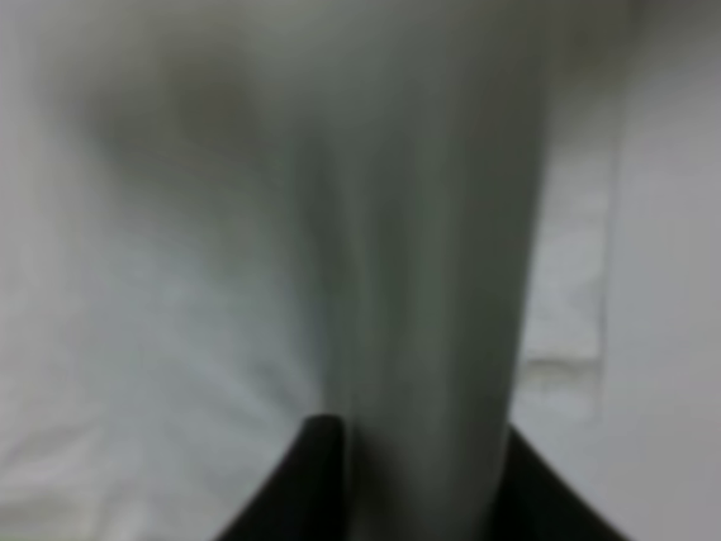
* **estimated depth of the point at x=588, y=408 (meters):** 0.21
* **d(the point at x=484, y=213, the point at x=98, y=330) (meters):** 0.11
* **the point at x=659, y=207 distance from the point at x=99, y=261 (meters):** 0.14
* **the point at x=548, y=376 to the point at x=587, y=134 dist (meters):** 0.07
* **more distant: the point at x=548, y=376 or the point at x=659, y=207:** point at x=548, y=376
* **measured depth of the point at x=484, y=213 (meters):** 0.19
